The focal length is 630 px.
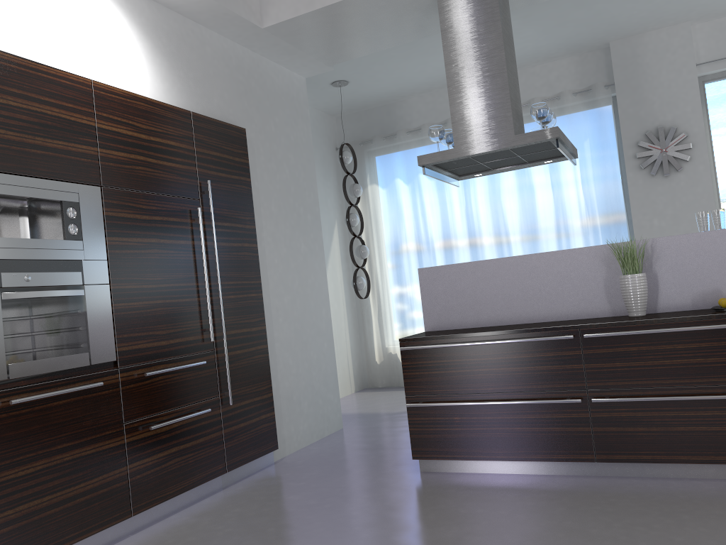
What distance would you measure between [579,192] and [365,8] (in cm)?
335

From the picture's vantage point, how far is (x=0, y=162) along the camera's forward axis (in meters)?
2.94

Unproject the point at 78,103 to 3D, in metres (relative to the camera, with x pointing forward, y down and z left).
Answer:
(3.38, -0.91, 1.53)

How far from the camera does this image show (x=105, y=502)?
3236 millimetres

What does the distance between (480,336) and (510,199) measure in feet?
12.0

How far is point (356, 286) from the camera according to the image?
663 centimetres

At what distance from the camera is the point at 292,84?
555 cm

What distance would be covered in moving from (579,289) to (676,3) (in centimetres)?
348

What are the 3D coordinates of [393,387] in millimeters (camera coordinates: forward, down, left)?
(7819, 1424, -384)

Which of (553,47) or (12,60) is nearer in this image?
(12,60)

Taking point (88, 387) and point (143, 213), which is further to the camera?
point (143, 213)

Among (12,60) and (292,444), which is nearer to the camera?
(12,60)

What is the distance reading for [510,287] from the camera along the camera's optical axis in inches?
163

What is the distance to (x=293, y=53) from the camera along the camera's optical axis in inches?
204

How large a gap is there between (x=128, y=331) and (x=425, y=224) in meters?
4.63

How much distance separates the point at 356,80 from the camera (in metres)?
6.85

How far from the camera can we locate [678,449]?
130 inches

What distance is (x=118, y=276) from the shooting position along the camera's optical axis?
3.48 metres

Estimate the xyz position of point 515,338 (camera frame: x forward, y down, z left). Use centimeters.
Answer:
(366, 39, -89)

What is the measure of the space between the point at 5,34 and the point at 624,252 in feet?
11.6

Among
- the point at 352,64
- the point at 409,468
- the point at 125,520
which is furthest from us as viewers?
the point at 352,64

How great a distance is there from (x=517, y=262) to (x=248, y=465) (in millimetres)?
2303

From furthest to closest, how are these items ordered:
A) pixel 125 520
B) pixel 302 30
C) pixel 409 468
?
pixel 302 30, pixel 409 468, pixel 125 520
